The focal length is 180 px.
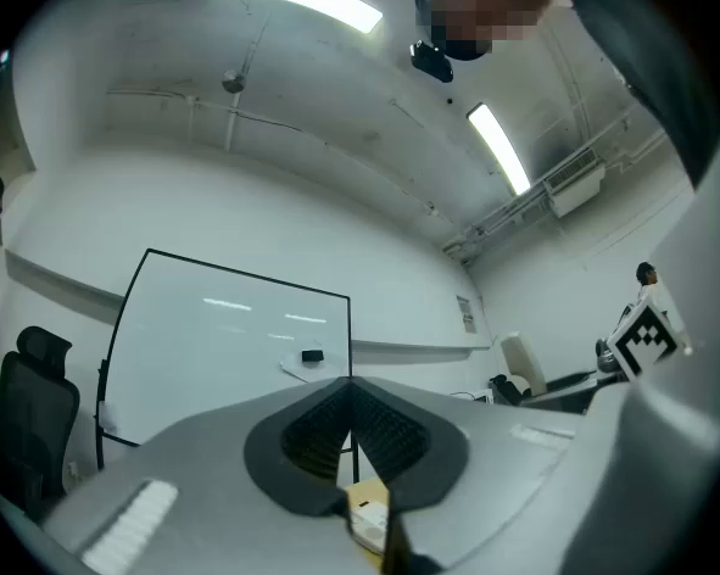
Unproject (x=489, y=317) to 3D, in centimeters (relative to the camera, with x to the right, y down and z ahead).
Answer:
(245.5, 55.7, 306.4)

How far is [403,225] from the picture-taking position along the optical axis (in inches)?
106.65

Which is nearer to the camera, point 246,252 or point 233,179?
point 246,252

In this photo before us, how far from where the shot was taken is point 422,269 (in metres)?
2.41

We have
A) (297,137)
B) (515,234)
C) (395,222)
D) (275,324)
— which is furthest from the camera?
(515,234)

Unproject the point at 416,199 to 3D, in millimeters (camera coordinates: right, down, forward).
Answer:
(693, -1095, 2107)

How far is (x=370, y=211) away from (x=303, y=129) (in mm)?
1287

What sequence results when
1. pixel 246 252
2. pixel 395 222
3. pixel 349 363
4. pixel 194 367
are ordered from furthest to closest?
pixel 395 222, pixel 246 252, pixel 349 363, pixel 194 367

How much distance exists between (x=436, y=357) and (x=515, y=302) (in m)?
2.12

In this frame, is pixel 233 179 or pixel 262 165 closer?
pixel 233 179

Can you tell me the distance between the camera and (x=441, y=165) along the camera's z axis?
2.06 m

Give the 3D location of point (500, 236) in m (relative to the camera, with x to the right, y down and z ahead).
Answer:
(2.770, -1.012, 3.082)

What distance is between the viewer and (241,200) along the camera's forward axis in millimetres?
1316

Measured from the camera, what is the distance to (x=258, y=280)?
934 millimetres

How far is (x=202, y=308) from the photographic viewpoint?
2.301 feet

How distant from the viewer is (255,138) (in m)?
1.46

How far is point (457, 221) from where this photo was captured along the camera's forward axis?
285.8cm

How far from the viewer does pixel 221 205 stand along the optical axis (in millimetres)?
1184

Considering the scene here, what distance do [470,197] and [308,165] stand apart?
7.827 feet

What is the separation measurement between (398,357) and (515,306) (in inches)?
104.40

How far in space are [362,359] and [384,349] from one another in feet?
0.89

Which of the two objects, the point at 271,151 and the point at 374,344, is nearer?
the point at 374,344

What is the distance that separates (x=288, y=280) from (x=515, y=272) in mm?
3742
